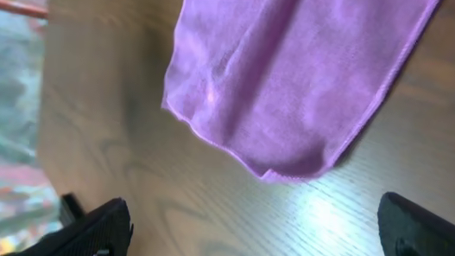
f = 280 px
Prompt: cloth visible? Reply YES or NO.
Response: YES

